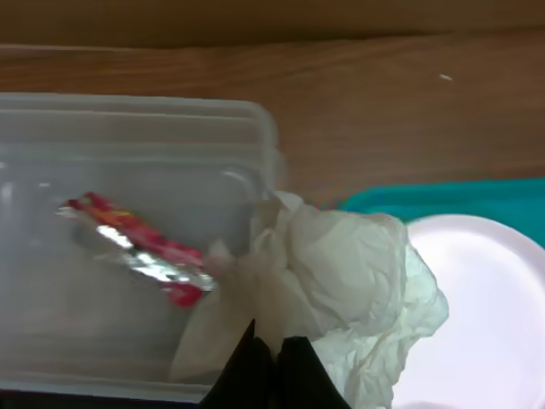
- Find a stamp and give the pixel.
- The camera can't see the stamp from here.
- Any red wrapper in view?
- yes
